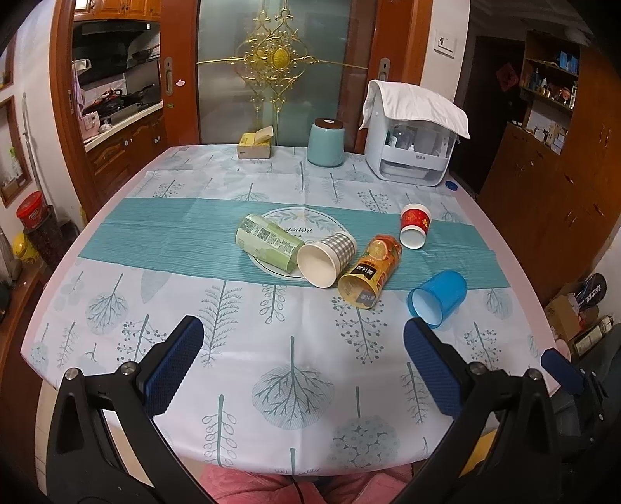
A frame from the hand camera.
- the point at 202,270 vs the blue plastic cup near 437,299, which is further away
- The farther one is the point at 202,270.
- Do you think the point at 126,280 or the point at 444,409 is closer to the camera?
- It's the point at 444,409.
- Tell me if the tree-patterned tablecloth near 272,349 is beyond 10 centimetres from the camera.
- yes
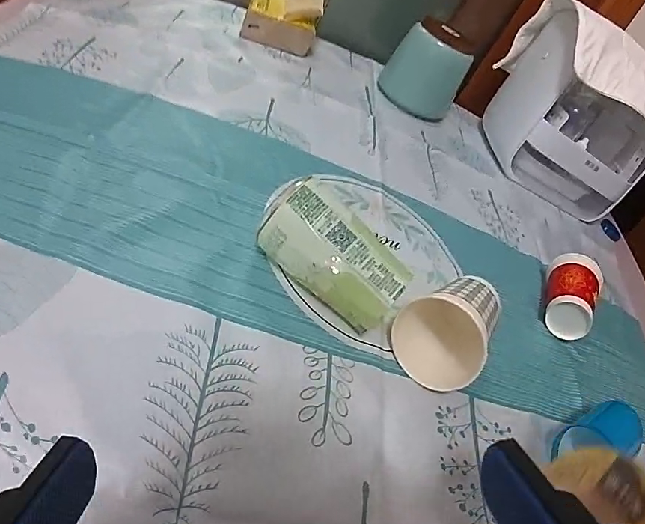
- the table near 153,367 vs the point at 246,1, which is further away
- The farther one is the point at 246,1.
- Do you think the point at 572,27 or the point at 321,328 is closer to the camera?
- It's the point at 321,328.
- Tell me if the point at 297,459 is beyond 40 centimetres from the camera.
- no
